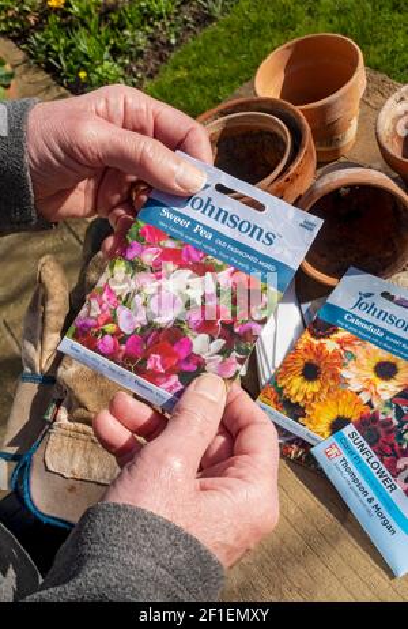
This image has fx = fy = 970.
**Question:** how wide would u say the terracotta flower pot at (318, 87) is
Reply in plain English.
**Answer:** I'd estimate 100 mm.

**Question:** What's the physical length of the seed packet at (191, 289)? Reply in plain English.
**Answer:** I'd put the seed packet at (191, 289) at 173 mm.

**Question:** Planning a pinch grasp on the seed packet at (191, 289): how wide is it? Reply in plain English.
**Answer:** Just about 119 mm.

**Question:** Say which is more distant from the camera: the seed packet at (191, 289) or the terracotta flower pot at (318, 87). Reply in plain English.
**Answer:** Farther: the terracotta flower pot

